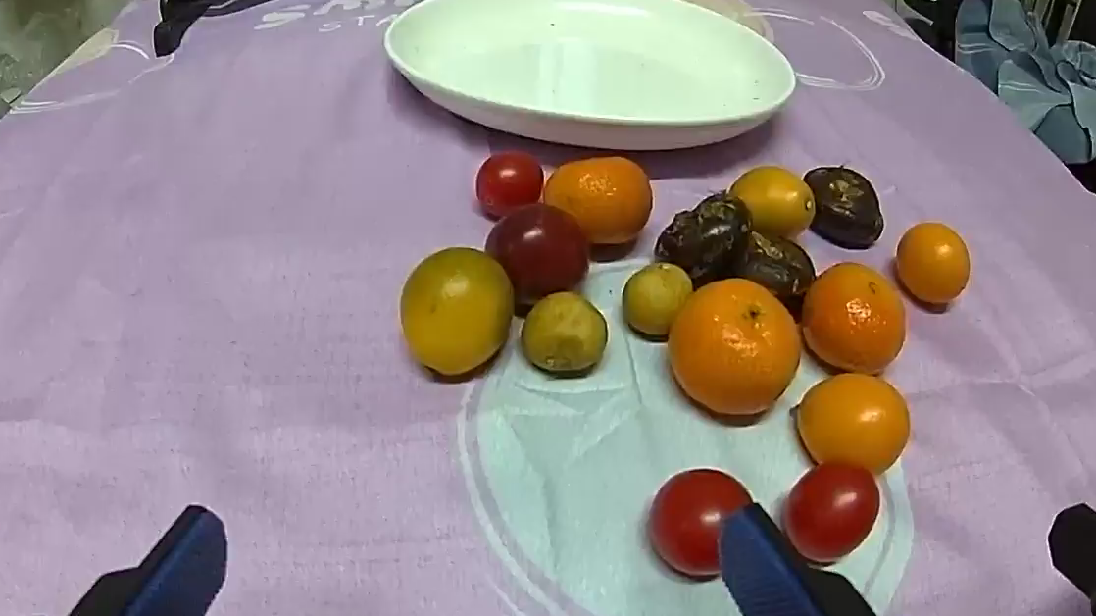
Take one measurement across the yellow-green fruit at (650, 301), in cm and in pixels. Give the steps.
Real size ≈ 2.8 cm
Opposite edges: (634, 329), (673, 264)
Size in the image = √((673 - 634)² + (329 - 264)²) = 76 px
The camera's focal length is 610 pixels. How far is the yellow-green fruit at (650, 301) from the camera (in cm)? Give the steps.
Depth = focal length × real size / size in the image = 610 × 2.8 / 76 = 22.5 cm
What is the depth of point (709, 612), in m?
0.15
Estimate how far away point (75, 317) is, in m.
0.23
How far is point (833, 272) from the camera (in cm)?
19.5
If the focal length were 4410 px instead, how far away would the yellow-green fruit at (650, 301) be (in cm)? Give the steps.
Depth = focal length × real size / size in the image = 4410 × 2.8 / 76 = 162.5 cm
